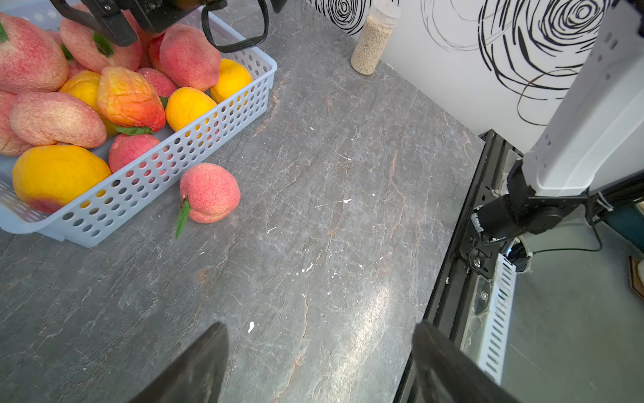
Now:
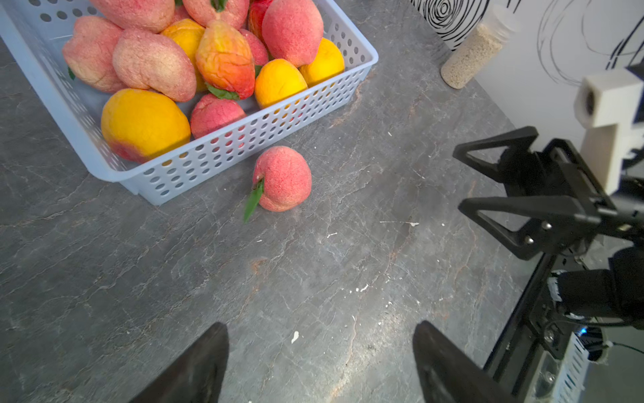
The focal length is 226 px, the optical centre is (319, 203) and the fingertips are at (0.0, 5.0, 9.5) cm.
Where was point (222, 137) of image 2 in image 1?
[137, 169]
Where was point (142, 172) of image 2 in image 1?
[59, 218]
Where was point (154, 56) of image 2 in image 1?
[51, 112]
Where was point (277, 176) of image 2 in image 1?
[198, 190]
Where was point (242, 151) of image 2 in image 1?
[167, 178]
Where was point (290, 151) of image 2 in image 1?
[208, 166]
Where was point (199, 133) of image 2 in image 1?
[115, 171]
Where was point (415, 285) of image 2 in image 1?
[356, 252]
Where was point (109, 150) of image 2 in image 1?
[26, 208]
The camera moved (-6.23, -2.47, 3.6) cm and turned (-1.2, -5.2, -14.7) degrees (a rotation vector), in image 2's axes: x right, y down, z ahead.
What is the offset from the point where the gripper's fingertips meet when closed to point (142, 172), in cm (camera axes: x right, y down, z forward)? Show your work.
Same point in image 1: (59, 218)
Lens distortion: small
With the camera's turn undone = (59, 218) rotated by (1.2, 5.2, 14.7) degrees = (106, 154)
Shift in x = 106 - 142 = -36 px
Pixels from centre = 106 - 319 = -213 px
Depth = (focal length * move right - pixels from centre * move ahead) / shift = (226 * (-6.23) - (-213) * 3.6) / (-36) = (-1407.98 - (-766.8)) / (-36) = -641.18 / (-36) = 17.8 cm
Right of the camera ≈ -14.0 cm
Down from the camera ≈ -2.3 cm
From the fingertips = (right, down, depth) - fingertips = (-14.0, -2.3, 17.8) - (0.0, 5.0, 9.5) = (-14.0, -7.3, 8.3) cm
Would closing now pinch that exact spot? no
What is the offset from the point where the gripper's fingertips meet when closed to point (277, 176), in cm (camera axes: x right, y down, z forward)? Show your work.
Same point in image 1: (198, 190)
Lens distortion: small
With the camera's turn undone = (198, 190) rotated by (1.2, 5.2, 14.7) degrees = (230, 159)
Shift in x = 230 - 277 = -47 px
Pixels from centre = 230 - 319 = -89 px
Depth = (focal length * move right - pixels from centre * move ahead) / shift = (226 * (-6.23) - (-89) * 3.6) / (-47) = (-1407.98 - (-320.4)) / (-47) = -1087.58 / (-47) = 23.1 cm
Right of the camera ≈ -4.3 cm
Down from the camera ≈ -2.5 cm
From the fingertips = (right, down, depth) - fingertips = (-4.3, -2.5, 23.1) - (0.0, 5.0, 9.5) = (-4.3, -7.5, 13.6) cm
Would closing now pinch that exact spot? no
